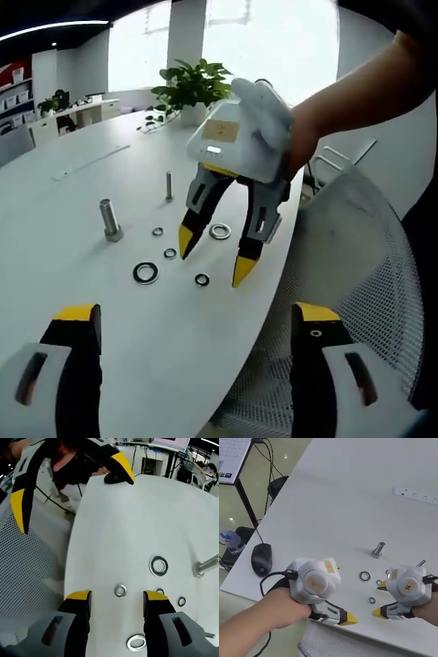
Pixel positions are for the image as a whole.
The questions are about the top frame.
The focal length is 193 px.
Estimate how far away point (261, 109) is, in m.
0.10
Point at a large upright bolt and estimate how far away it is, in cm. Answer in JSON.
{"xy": [109, 221], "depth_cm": 26.3}
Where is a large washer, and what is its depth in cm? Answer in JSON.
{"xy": [144, 272], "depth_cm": 24.2}
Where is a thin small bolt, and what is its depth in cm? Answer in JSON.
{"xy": [168, 185], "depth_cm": 35.2}
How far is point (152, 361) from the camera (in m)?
0.16
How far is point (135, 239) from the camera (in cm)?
28.6
